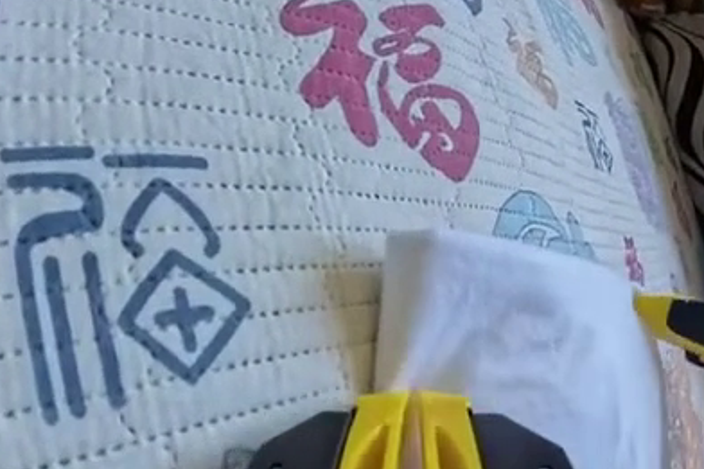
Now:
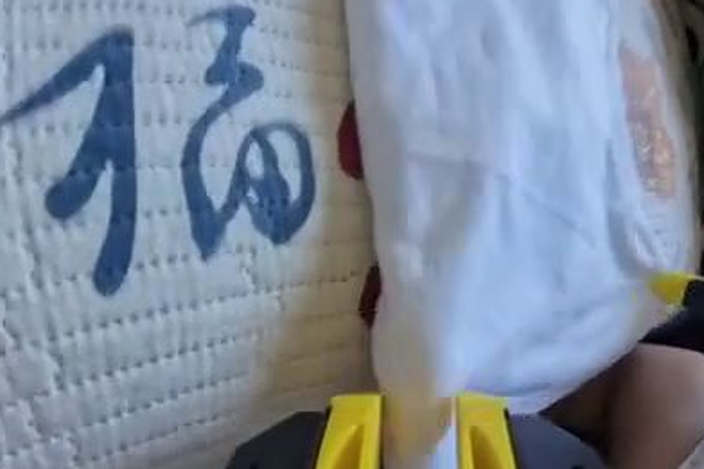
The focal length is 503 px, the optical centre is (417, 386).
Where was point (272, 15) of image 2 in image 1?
out of view
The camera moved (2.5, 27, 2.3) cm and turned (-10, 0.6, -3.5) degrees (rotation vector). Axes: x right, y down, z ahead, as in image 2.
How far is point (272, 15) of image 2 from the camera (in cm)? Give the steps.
Match in image 1: out of view, so can't triangulate
Depth by eye ≈ 15.9 cm
